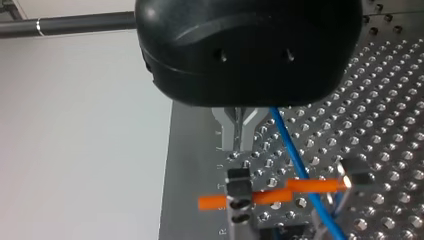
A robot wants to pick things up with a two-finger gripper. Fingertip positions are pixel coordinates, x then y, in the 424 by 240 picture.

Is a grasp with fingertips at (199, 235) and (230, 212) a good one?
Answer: Yes

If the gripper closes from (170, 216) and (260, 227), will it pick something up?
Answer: Yes

